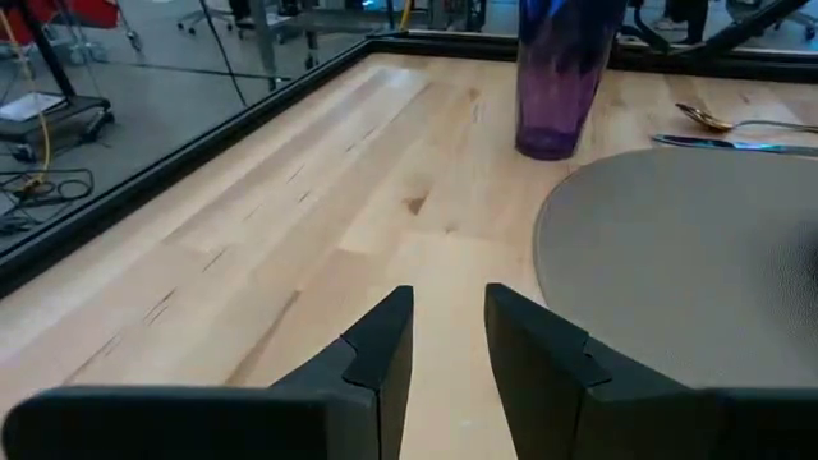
- distance from fingertips to the teal-handled knife: 0.434 meters.
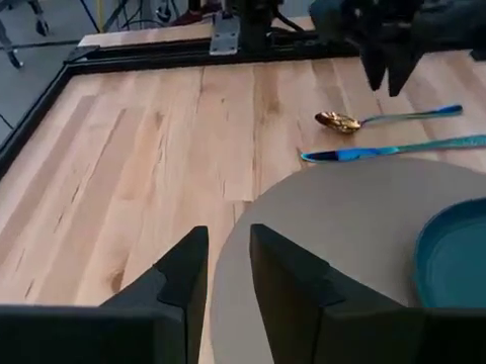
- distance from fingertips to the utensil at x=475, y=141: 0.448 meters.
